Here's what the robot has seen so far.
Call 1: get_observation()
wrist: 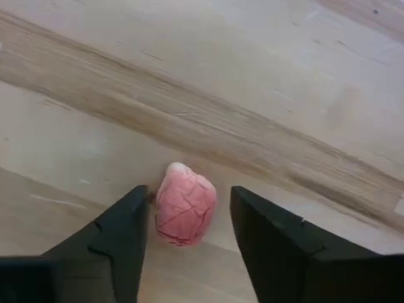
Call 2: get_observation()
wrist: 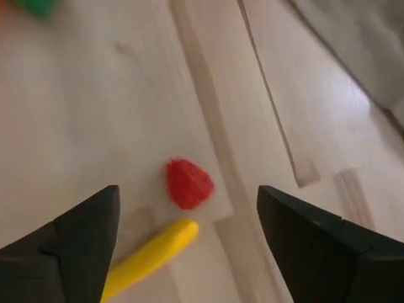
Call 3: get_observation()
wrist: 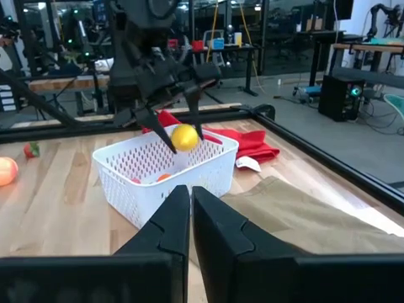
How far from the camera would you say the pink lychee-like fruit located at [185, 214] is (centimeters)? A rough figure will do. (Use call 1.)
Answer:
10
